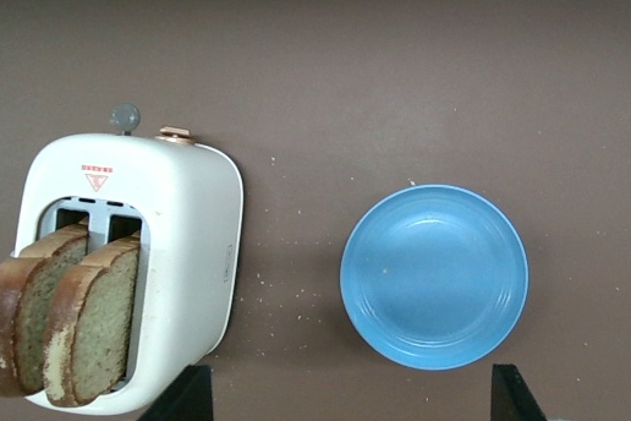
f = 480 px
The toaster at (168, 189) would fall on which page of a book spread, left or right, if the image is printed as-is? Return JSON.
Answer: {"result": "left"}
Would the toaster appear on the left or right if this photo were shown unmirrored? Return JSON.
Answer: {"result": "left"}
